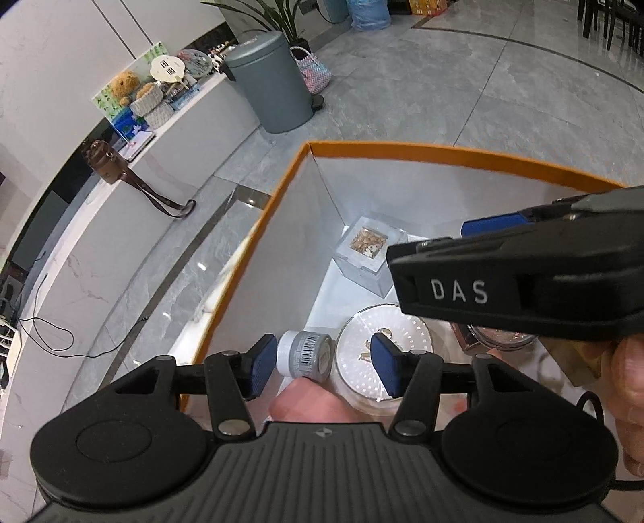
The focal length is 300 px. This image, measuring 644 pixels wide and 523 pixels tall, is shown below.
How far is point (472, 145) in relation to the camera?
0.813m

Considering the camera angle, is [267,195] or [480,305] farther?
[267,195]

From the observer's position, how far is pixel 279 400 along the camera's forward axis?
191 millimetres

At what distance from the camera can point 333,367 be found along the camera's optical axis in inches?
8.46

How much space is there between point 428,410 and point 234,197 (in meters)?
1.070

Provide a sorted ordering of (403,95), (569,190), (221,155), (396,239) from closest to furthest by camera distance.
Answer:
(569,190), (396,239), (403,95), (221,155)

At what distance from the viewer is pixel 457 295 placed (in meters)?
0.074

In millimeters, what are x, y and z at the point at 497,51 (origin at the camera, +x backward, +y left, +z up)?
(-1052, -903, 1135)

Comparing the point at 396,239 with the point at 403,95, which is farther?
the point at 403,95

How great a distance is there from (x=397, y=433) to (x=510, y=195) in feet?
0.605

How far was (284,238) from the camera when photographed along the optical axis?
212 millimetres

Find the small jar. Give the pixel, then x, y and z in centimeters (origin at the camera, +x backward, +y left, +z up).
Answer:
[306, 354], at (-20.7, 1.2, -6.0)

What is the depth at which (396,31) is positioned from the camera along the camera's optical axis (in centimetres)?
142.0

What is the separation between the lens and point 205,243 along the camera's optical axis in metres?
0.972

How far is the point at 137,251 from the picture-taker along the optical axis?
1.013 meters

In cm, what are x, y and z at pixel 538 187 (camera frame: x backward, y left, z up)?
(-15.7, -14.2, 5.5)

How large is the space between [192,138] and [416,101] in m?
0.881

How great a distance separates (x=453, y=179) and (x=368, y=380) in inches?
5.94
